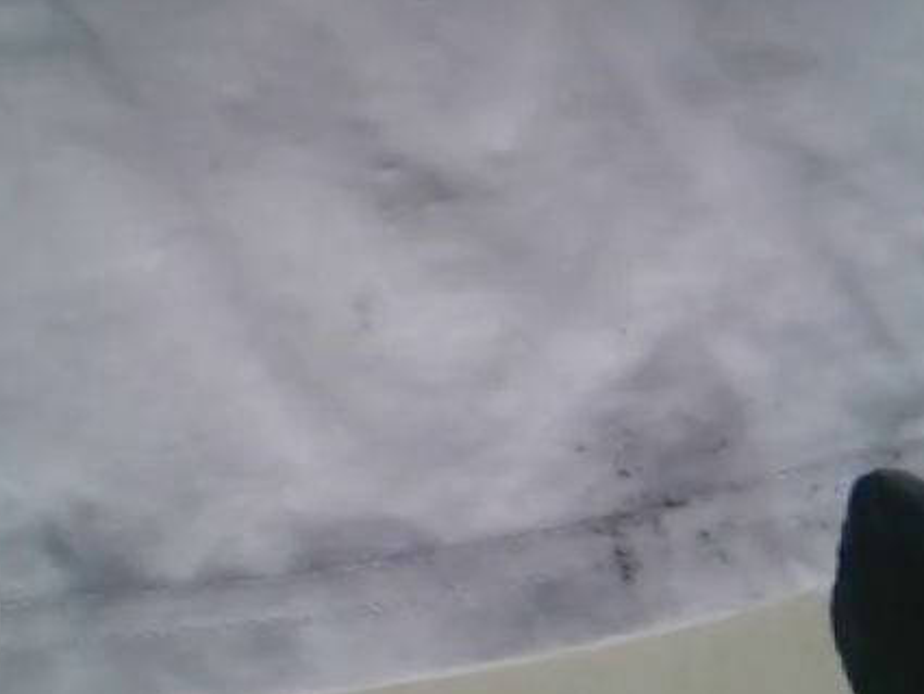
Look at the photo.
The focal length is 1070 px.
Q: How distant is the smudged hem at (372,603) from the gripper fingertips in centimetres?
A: Approx. 7.9 cm.
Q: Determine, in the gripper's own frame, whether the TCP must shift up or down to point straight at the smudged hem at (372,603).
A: Down.
